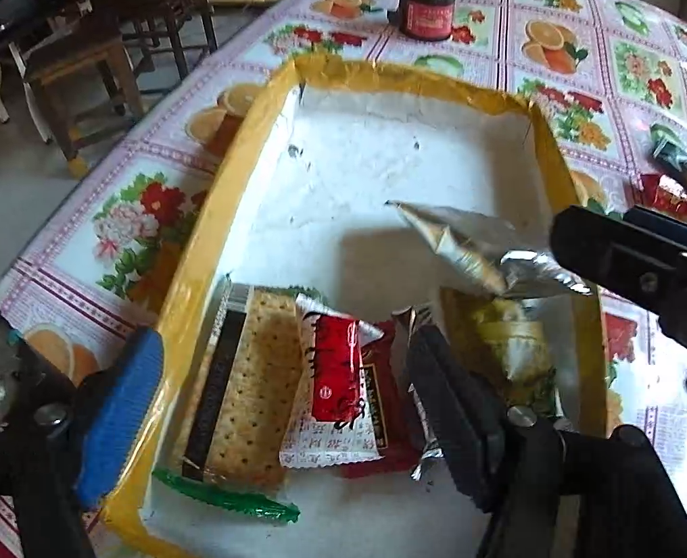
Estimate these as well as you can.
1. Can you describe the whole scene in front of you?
A shallow white tray with yellow-taped edges sits on a table covered with a colourful patterned cloth, and it holds several wrapped snacks, including a packet of crackers. Black gripper parts reach in from both sides, one with a blue ribbed pad. Wooden stools stand on the floor in the upper left.
2. Guess how far the yellow-green pack at (512, 342) is from the lens. Answer in millimeters.
143 mm.
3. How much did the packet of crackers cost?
I can't tell its price from the photo.
4. How far are the red packet at (339, 366) and the point at (429, 429) from each other, in millimeters?
43 mm.
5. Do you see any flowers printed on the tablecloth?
Yes, there are some.
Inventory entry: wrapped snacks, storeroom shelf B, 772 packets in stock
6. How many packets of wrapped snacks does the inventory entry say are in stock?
772 packets
